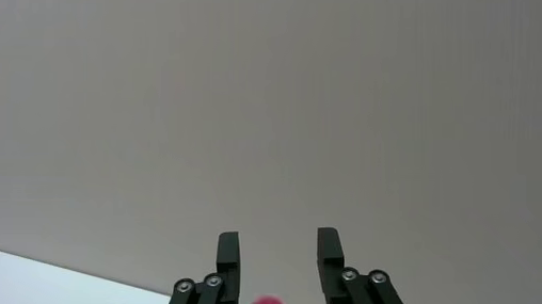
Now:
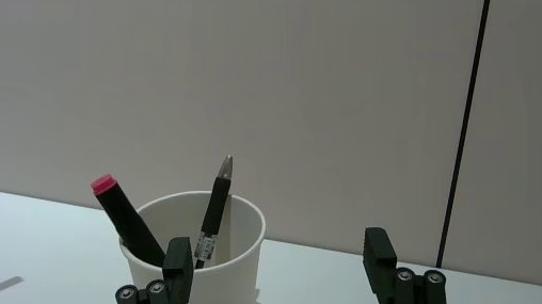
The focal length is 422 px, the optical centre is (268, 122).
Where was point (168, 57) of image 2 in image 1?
[249, 140]
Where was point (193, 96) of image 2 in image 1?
[281, 184]
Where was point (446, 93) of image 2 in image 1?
out of view
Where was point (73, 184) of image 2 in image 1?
[158, 269]
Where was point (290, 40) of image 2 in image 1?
[400, 119]
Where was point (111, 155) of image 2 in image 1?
[195, 243]
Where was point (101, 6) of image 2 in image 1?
[172, 87]
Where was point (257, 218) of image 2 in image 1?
out of view
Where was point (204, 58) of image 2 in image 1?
[291, 141]
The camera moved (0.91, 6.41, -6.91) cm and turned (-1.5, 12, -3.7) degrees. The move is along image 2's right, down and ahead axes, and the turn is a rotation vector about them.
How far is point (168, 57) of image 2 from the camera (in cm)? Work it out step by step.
Same point in image 1: (249, 140)
Lens distortion: small
Corrected for the turn = (249, 140) rotated by (1.5, -12, 3.7) degrees = (158, 125)
Shift in y = 125 - 57 = 68 px
Pixels from centre = 125 - 122 = 3 px
Depth = (focal length * move down - pixels from centre * move ahead) / shift = (422 * 6.41 - 3 * (-6.91)) / 68 = (2705.02 - (-20.73)) / 68 = 2725.75 / 68 = 40.1 cm
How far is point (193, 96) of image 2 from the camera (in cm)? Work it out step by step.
Same point in image 1: (281, 184)
Lens distortion: small
Corrected for the turn = (281, 184) rotated by (1.5, -12, 3.7) degrees = (188, 171)
Shift in y = 171 - 96 = 75 px
Pixels from centre = 171 - 122 = 49 px
Depth = (focal length * move down - pixels from centre * move ahead) / shift = (422 * 6.41 - 49 * (-6.91)) / 75 = (2705.02 - (-338.59)) / 75 = 3043.61 / 75 = 40.6 cm
